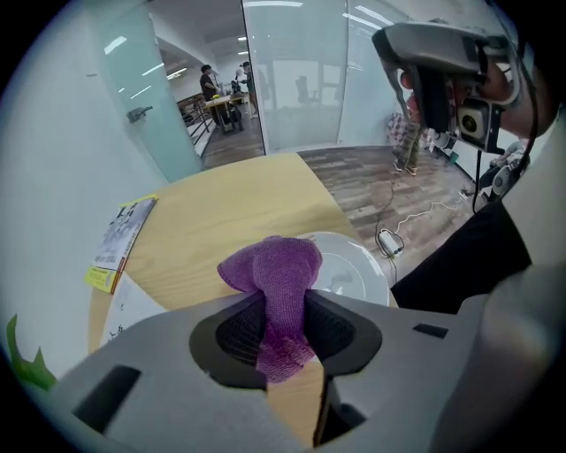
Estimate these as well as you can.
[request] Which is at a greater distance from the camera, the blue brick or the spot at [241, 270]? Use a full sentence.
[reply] I can't answer that: there isn't a blue brick in the photo.
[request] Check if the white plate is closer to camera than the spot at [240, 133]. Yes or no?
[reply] yes
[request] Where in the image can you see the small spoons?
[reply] The camera can't see the small spoons from here.
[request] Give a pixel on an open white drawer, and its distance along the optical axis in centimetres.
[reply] There isn't an open white drawer in this view.
